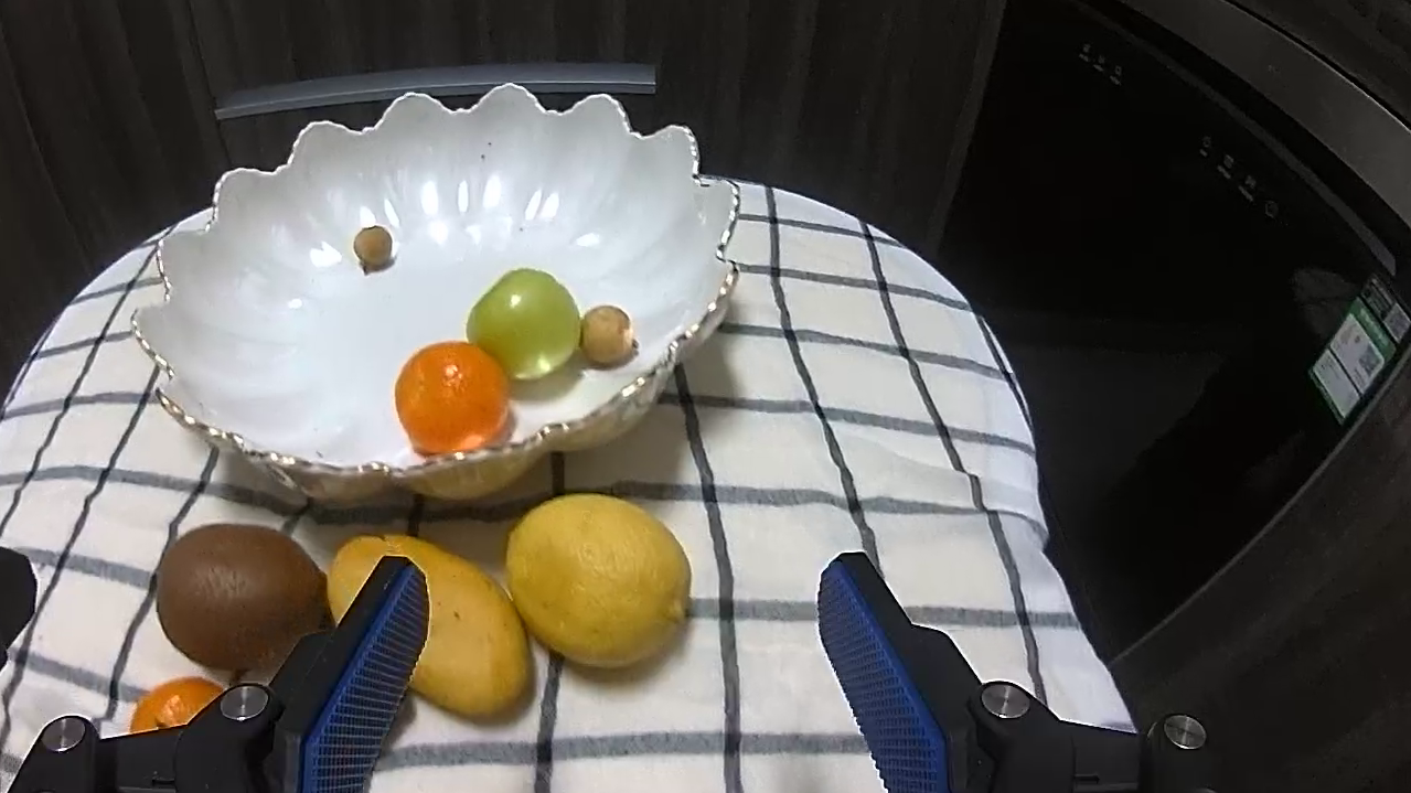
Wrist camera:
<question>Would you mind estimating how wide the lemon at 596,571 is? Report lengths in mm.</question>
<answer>57 millimeters</answer>
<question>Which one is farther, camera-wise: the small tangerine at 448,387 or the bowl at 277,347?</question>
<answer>the bowl</answer>
